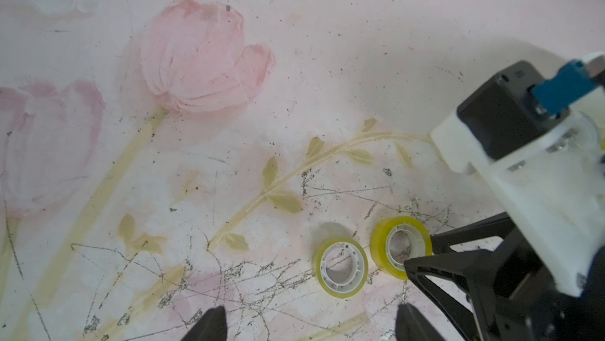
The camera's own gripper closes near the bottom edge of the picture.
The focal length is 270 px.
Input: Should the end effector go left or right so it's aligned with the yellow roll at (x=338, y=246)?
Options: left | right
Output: right
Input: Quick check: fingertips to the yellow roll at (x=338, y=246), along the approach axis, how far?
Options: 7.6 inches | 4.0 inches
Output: 4.0 inches
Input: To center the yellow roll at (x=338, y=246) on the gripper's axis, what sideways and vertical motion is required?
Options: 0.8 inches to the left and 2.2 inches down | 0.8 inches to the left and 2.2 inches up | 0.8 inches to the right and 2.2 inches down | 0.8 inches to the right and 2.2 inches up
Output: 0.8 inches to the right and 2.2 inches down
